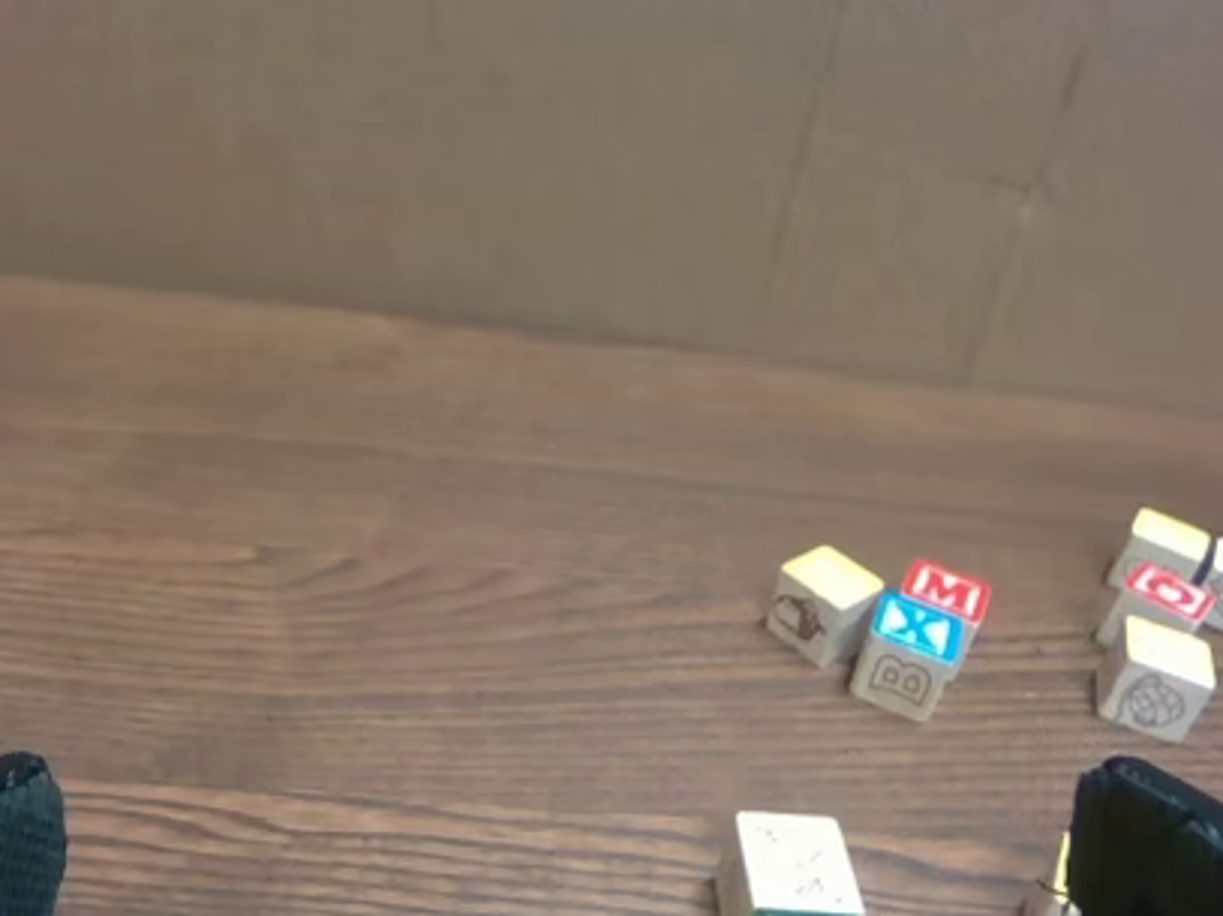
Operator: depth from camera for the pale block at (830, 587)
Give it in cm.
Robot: The camera is 36.7 cm from the pale block at (830, 587).
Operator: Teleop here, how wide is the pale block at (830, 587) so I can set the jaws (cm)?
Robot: Roughly 3.4 cm.
